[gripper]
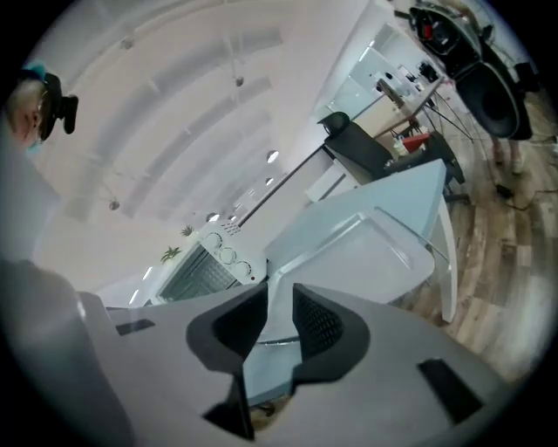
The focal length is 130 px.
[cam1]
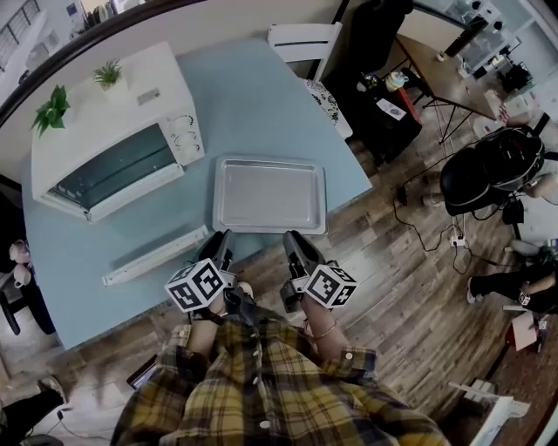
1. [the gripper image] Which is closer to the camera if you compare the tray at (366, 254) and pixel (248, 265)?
The tray at (366, 254)
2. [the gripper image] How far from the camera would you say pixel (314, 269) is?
0.274 metres
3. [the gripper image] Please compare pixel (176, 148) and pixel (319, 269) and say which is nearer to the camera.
Pixel (319, 269)
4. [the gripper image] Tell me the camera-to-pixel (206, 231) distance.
0.378 metres
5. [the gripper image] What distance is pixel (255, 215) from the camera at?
0.908 metres
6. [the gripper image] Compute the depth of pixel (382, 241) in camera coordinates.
0.182 metres
